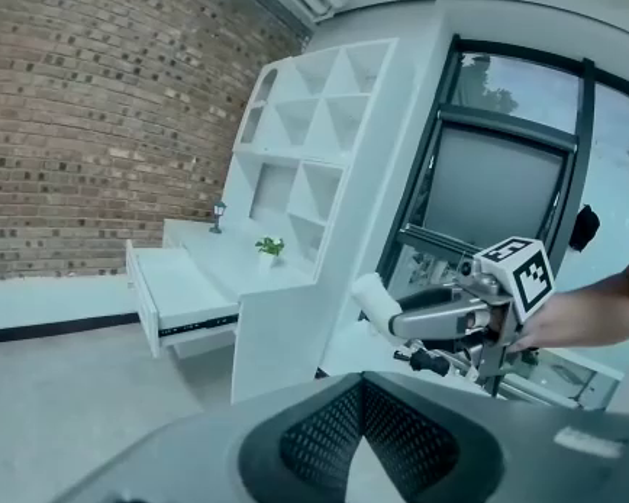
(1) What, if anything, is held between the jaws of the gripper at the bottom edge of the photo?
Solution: Nothing is held between the jaws of that gripper.
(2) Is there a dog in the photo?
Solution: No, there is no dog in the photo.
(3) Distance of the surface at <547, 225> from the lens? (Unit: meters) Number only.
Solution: 0.885
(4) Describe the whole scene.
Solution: A white desk with built-in shelves stands between a brick wall and a large dark-framed window, with its drawer pulled open and a small green plant and a lantern-like object on top. On the right, a person's hand is by a mechanical device with a black-and-white marker cube and a white cylindrical object at its front. The camera's own gripper is visible along the bottom edge.
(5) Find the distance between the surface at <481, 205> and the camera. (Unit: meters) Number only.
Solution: 1.151
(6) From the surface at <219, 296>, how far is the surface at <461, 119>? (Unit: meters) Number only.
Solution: 1.634
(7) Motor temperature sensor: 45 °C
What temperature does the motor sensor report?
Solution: The motor sensor reports 45 °C.
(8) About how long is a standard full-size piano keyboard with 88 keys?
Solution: A standard 88-key piano keyboard is about 1.2 metres long.
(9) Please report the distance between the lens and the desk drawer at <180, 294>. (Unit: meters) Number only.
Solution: 0.799
